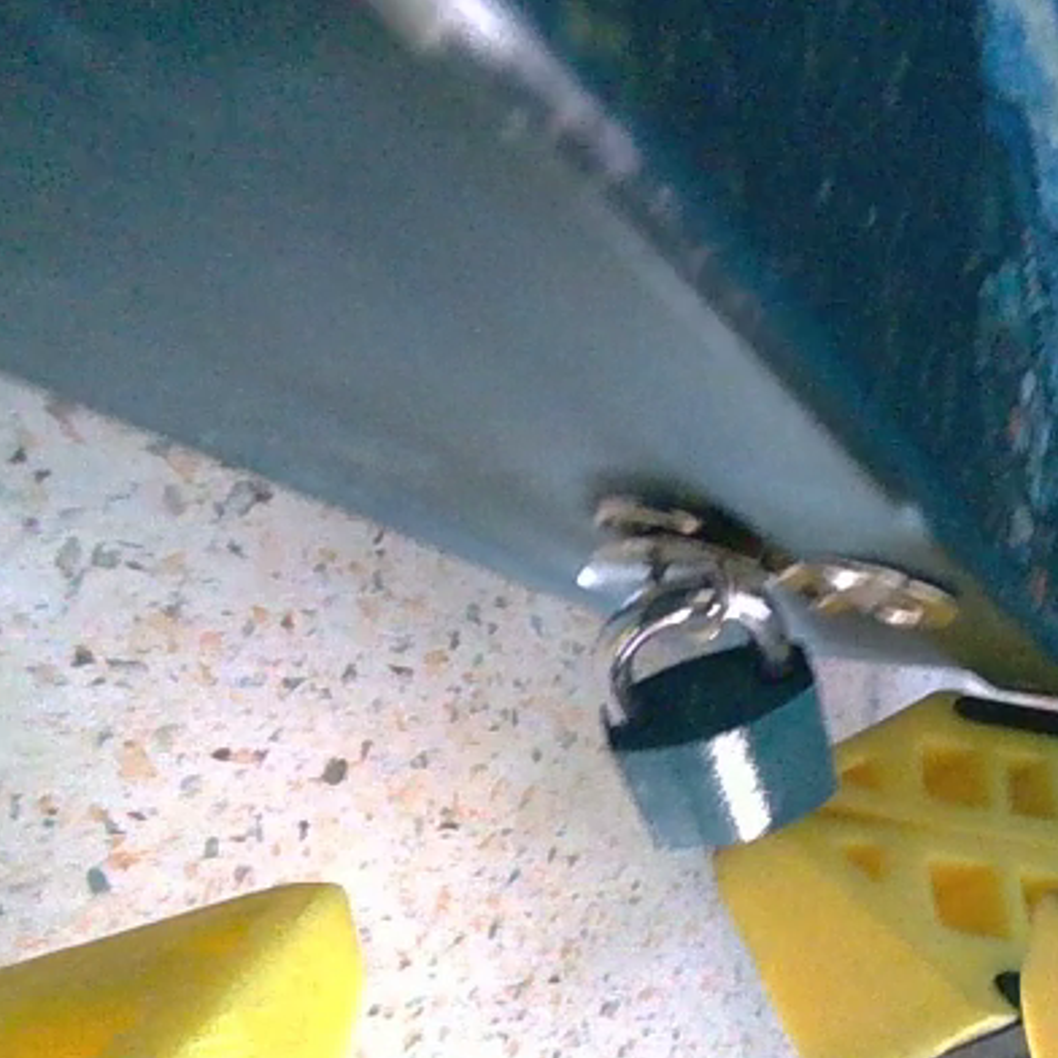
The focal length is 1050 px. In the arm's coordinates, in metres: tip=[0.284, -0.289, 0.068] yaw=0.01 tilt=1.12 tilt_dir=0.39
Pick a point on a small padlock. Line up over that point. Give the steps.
Small padlock: at (719, 740)
Spot straight below the gripper: (252, 824)
Error right in the picture ≈ 0.020 m
Error up in the picture ≈ 0.012 m
Picture right, in the arm's axes = (cos(yaw), sin(yaw)) = (cos(0.01), sin(0.01)) = (1.000, 0.010)
Picture up, in the arm's axes = (-sin(yaw), cos(yaw)) = (-0.010, 1.000)
Move = error right * picture right + error up * picture up = 0.020 * (1.000, 0.010) + 0.012 * (-0.010, 1.000) = (0.020, 0.012) m
New position = tip + move = (0.284, -0.289) + (0.020, 0.012) = (0.304, -0.277) m
Distance to move = sqrt(0.020^2 + 0.012^2) = 0.023 m
Already lined up (within 0.02 m)? 0.023 >= 0.02, so no
